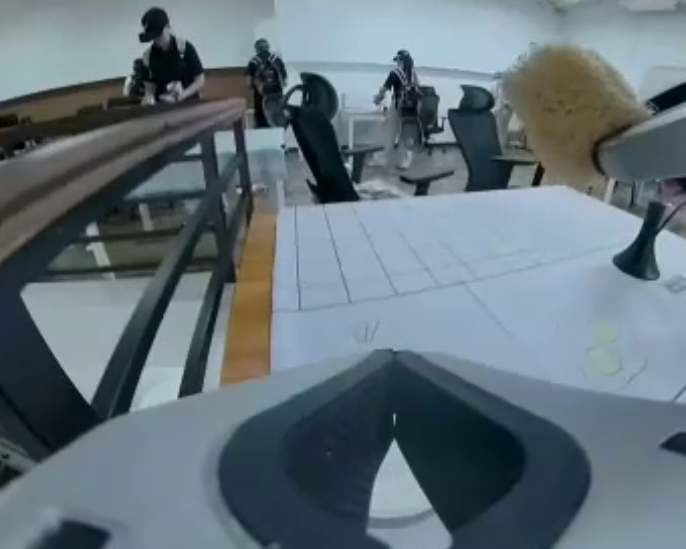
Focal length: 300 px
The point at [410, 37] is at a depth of 371 cm.
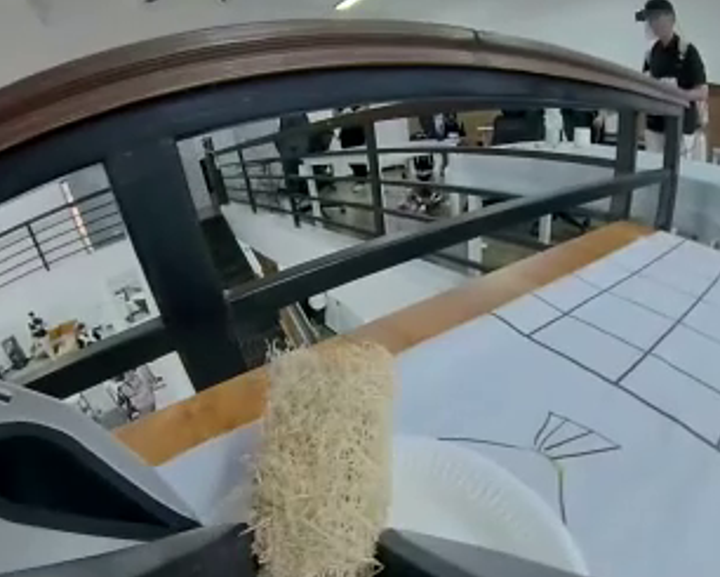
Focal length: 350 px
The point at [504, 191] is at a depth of 162 cm.
